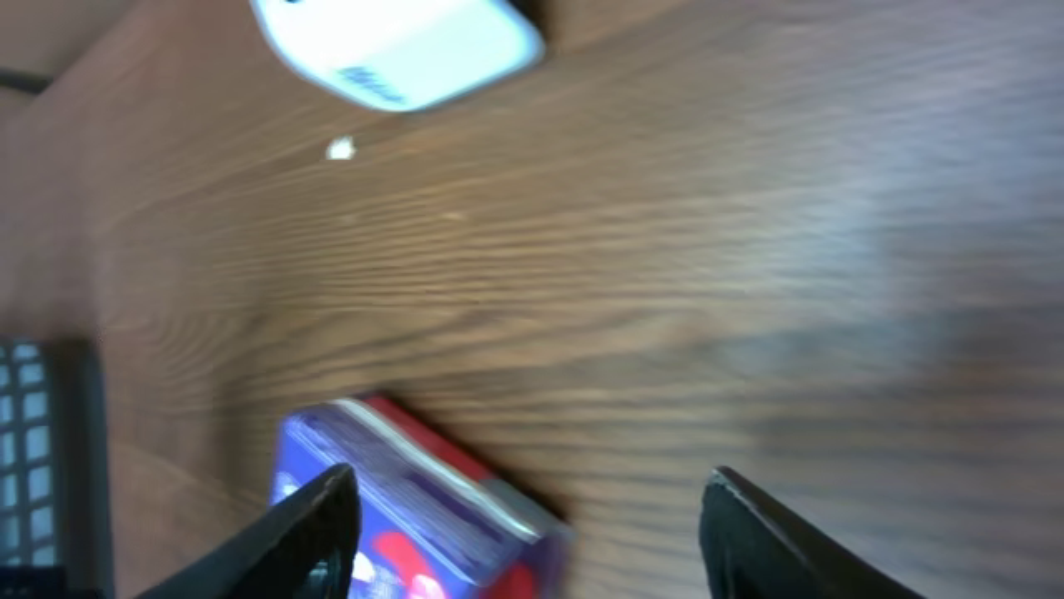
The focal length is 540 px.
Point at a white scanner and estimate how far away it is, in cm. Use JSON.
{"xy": [396, 52], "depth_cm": 19.4}
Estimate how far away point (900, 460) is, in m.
0.14
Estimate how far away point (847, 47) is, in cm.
14.6
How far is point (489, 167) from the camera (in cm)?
22.3
